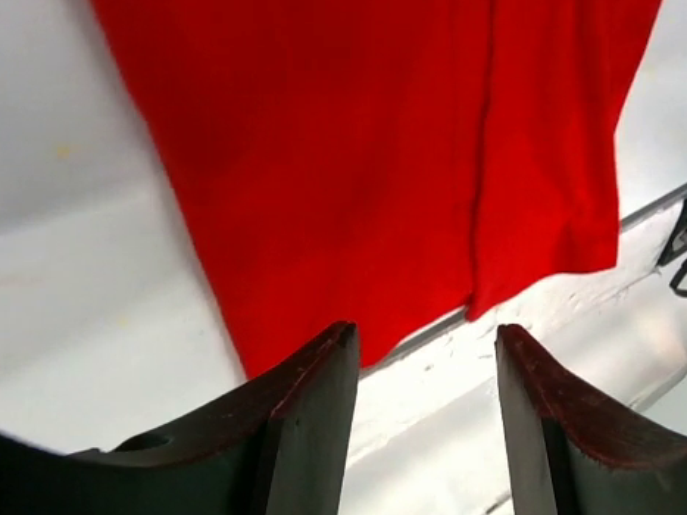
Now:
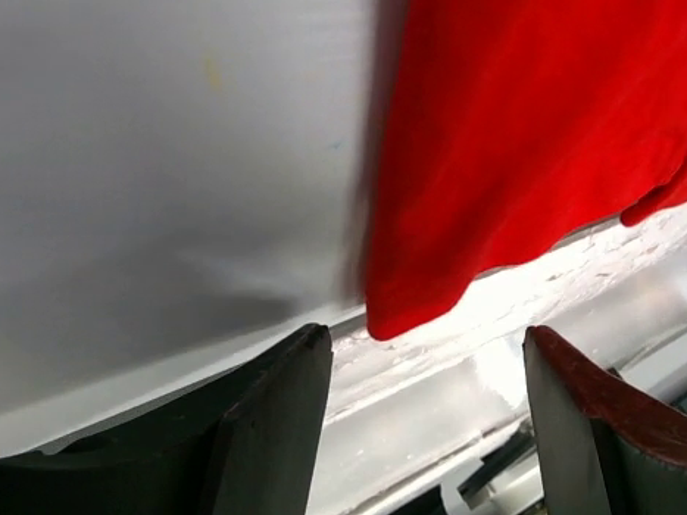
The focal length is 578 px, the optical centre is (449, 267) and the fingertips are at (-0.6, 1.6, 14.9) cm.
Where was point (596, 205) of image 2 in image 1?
[421, 311]
